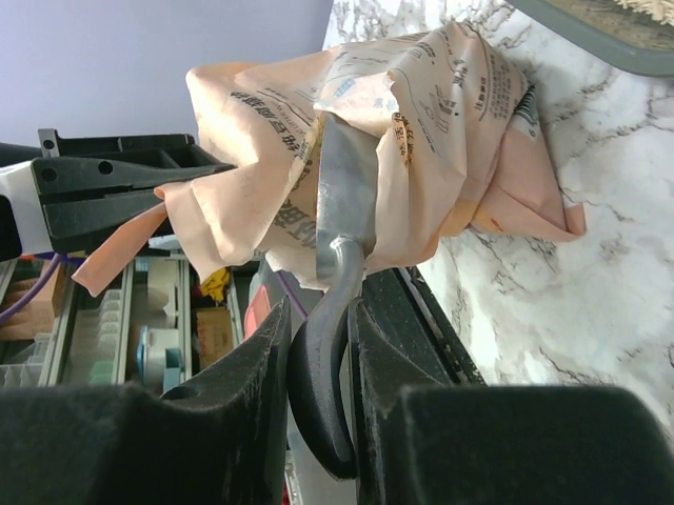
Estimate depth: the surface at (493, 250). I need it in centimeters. 31.1 cm
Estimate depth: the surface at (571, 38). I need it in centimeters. 18.2 cm
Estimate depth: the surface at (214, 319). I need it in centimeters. 250.3 cm
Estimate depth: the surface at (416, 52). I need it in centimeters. 21.4 cm
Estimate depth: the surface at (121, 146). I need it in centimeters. 27.8 cm
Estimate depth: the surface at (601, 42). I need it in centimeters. 16.9 cm
